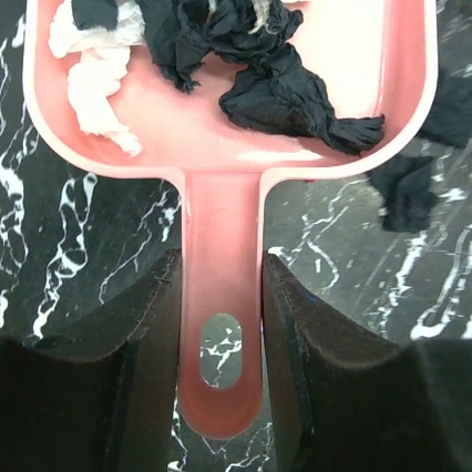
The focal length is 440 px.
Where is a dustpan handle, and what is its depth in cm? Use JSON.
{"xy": [222, 225], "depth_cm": 13.7}
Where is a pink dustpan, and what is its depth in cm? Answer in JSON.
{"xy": [365, 37], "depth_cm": 16.1}
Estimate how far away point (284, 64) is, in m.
0.147
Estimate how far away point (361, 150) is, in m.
0.158
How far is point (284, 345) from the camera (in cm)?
7.9
